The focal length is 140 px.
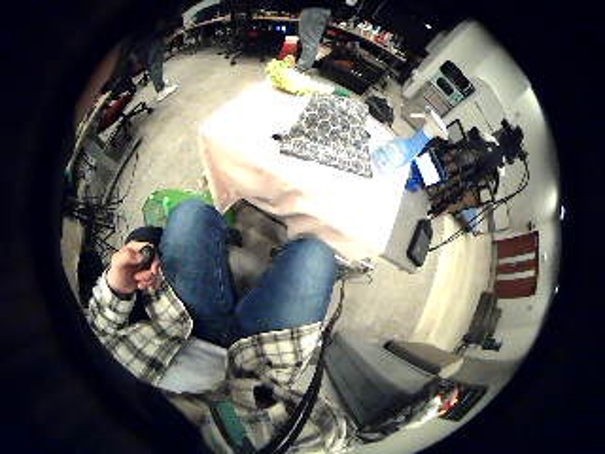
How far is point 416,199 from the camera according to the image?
36.2cm
